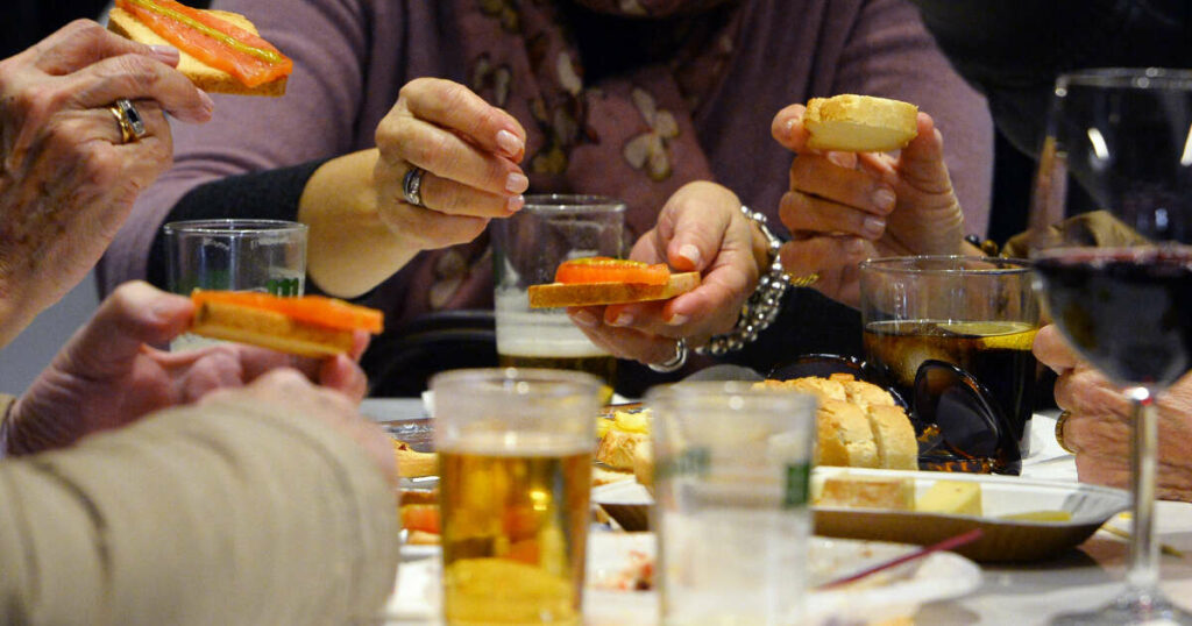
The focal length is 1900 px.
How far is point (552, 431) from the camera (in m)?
0.81
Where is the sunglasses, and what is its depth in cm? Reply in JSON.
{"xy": [934, 412], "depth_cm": 115.0}
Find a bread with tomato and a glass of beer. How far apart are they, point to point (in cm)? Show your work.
Bread with tomato: pixel (283, 321), depth ≈ 83.3 cm
Glass of beer: pixel (513, 491), depth ≈ 80.2 cm
Offset in the image plane ≈ 12.6 cm
Depth offset = 83.3 − 80.2 = 3.1 cm
Total distance = √(offset in the image plane² + depth offset²) = √(12.6² + 3.1²) = 13.0 cm
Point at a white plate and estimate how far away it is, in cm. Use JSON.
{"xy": [821, 604], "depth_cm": 79.1}
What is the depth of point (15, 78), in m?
1.33
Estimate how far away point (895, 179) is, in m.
1.61
